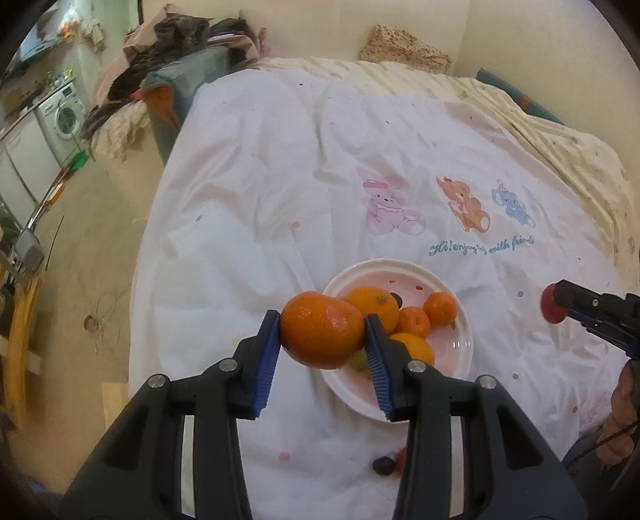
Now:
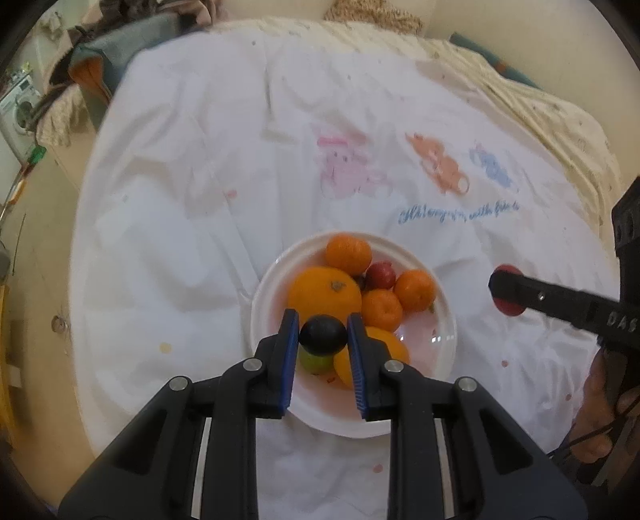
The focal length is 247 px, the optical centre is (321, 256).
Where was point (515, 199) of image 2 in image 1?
[531, 233]
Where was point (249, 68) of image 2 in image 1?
[300, 109]
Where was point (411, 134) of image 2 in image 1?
[441, 177]
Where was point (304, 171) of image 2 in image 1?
[353, 209]
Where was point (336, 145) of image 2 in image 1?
[378, 188]
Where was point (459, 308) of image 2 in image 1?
[476, 326]
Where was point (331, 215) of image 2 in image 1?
[375, 247]
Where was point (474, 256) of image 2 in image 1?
[491, 283]
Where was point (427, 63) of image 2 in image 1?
[456, 104]
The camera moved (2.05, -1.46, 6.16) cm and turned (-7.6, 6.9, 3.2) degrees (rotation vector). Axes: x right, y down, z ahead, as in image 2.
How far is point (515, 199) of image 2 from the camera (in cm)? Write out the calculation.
In image 1: (531, 233)
Lens distortion: too large to triangulate
Depth ≈ 34.6 cm
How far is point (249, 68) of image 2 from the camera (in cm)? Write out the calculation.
In image 1: (300, 109)
Lens distortion: too large to triangulate
Depth ≈ 38.6 cm
